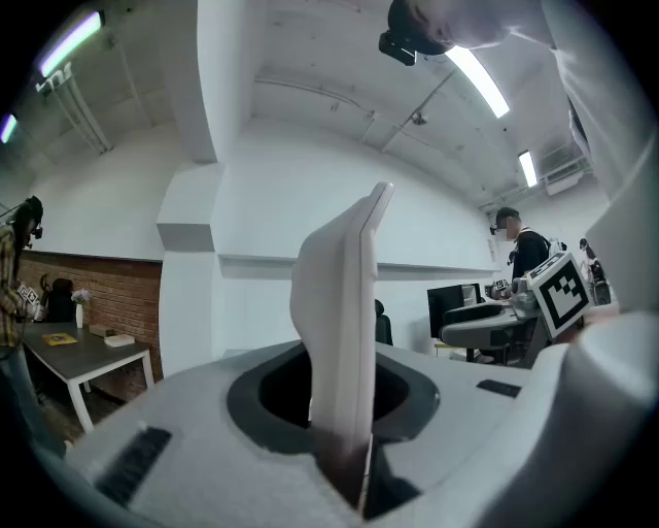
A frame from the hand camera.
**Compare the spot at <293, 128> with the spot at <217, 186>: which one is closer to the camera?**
The spot at <217, 186>.

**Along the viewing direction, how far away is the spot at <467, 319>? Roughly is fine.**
~19cm.

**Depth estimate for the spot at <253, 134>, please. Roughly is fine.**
~129cm.

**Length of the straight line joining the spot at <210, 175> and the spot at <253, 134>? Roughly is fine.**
~85cm.

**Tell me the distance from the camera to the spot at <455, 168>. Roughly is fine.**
~211cm.

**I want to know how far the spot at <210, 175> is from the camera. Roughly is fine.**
~87cm.

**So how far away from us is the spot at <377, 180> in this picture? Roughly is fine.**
~170cm.

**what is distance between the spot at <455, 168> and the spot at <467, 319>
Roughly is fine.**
~335cm.

